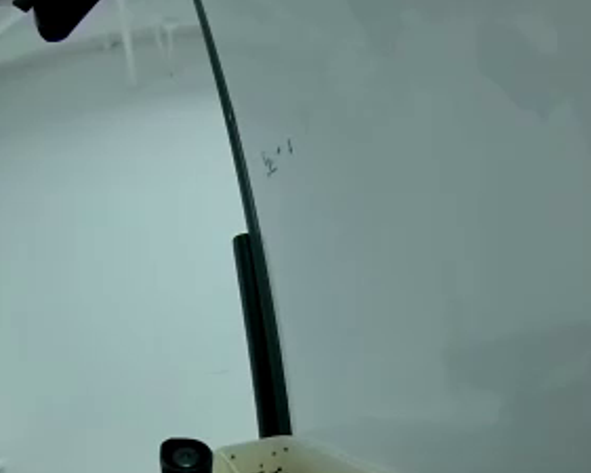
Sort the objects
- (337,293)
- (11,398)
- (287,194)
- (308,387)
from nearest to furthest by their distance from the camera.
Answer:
(337,293) → (308,387) → (287,194) → (11,398)

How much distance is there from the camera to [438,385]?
0.349ft

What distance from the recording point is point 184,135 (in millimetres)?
1890

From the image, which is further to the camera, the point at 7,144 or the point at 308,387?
the point at 7,144

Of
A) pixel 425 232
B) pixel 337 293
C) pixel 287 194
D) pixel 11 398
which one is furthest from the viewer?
pixel 11 398

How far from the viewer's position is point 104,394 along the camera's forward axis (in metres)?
1.17

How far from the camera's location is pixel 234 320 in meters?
1.54

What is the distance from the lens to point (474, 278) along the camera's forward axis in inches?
3.91

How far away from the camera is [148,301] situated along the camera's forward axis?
1.43 meters

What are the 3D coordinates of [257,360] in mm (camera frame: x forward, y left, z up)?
(242, 27, -98)

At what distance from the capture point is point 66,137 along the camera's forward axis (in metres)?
1.66

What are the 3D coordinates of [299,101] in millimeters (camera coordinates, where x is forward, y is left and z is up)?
(194, -5, 78)

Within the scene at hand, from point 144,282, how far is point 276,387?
4.709 feet

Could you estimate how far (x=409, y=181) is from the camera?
12.5 cm

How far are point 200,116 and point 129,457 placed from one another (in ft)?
6.61

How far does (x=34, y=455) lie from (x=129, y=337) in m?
0.80

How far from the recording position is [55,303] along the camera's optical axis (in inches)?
49.46

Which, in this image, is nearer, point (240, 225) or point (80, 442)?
point (80, 442)

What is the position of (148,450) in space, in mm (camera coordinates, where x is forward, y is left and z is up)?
(1147, 640, -997)

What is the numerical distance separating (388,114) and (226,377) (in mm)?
1513

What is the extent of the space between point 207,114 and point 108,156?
2.218 ft

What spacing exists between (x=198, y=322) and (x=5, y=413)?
1.13 meters

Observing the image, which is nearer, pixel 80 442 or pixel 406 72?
pixel 406 72
